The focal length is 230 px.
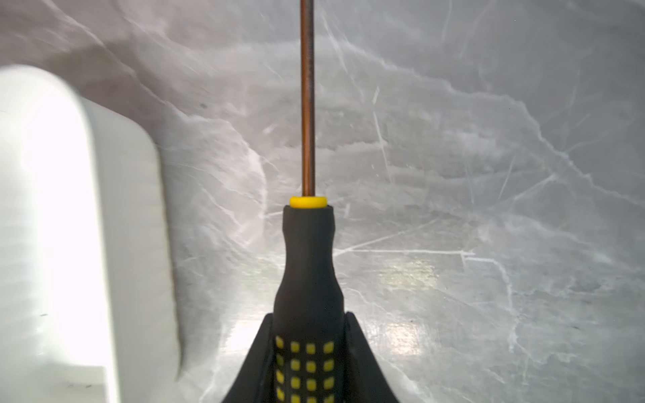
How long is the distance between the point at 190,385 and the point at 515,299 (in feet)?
0.840

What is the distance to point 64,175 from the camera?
0.667 ft

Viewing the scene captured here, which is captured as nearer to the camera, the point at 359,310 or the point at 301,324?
the point at 301,324

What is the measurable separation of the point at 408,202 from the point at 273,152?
0.354 ft

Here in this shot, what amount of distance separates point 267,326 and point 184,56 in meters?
0.209

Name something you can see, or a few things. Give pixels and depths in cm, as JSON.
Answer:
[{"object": "black-and-yellow screwdriver", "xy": [309, 279], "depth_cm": 7.8}]

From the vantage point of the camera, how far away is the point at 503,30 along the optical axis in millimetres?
158

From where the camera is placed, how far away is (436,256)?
16.3 centimetres

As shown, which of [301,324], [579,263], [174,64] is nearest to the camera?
[301,324]

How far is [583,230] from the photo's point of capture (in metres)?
0.151

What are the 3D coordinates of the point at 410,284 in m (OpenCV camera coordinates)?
(0.069, 0.060, 0.165)

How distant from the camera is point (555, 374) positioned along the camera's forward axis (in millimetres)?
153

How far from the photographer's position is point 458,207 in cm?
16.1

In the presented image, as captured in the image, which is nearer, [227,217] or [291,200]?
[291,200]

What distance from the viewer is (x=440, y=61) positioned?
0.163 metres

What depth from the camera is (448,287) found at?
0.531ft

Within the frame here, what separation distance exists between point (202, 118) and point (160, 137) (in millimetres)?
41

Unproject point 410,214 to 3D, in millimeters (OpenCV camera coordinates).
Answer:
(68, 13, 165)
